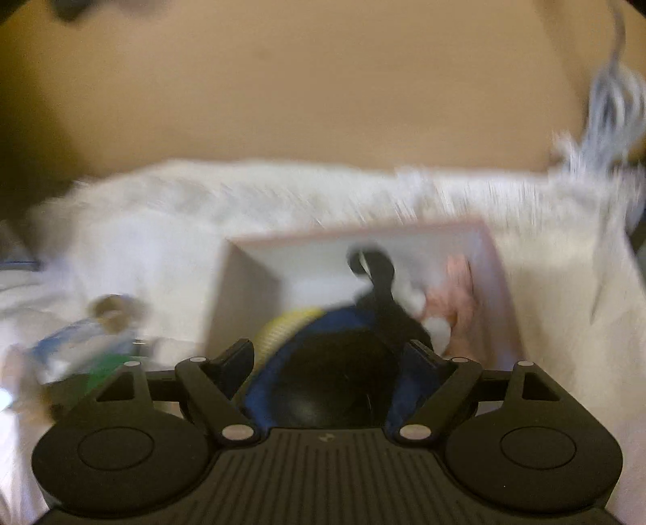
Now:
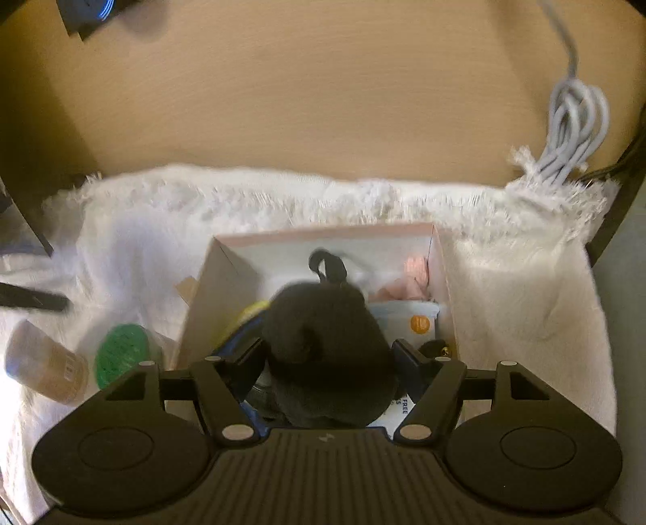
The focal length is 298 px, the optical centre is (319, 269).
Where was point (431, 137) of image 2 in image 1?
[471, 121]
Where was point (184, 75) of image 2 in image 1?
[188, 56]
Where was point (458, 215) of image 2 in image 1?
[502, 207]
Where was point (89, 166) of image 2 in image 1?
[80, 170]
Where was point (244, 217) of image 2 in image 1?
[263, 217]
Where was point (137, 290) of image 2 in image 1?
[141, 305]
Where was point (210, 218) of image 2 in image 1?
[223, 219]
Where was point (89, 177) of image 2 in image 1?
[80, 181]
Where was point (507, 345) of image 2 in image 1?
[558, 344]
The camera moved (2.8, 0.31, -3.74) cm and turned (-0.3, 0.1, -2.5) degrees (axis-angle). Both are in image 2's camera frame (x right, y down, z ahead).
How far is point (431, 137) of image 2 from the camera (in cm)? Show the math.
In image 1: (471, 121)
Lens distortion: too large to triangulate
Depth ≈ 23.2 cm
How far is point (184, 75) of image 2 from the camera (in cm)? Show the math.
In image 1: (188, 56)
Lens distortion: too large to triangulate
Depth ≈ 22.0 cm
